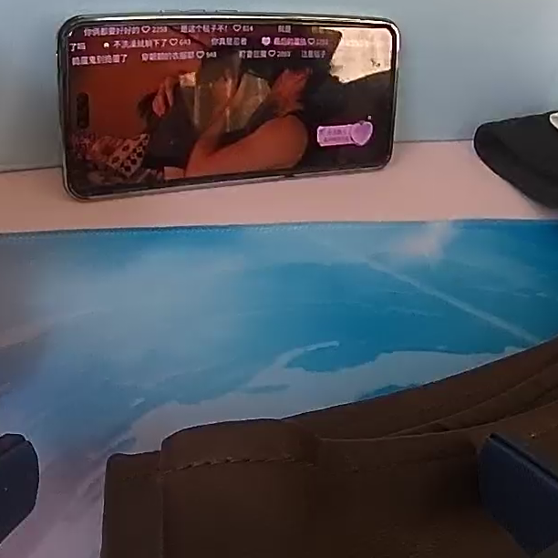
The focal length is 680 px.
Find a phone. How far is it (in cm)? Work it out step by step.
Pixel: (174, 99)
Opposite edges: (227, 13), (232, 181)
Size in pixels = √((232 − 227)² + (181 − 13)²) = 168 px
Actual size ≈ 7.5 cm
Depth = focal length × actual size ÷ size in pixels = 680 × 7.5 ÷ 168 = 30.4 cm
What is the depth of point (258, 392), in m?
0.199
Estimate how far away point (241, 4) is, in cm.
28.2
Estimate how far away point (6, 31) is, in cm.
24.7
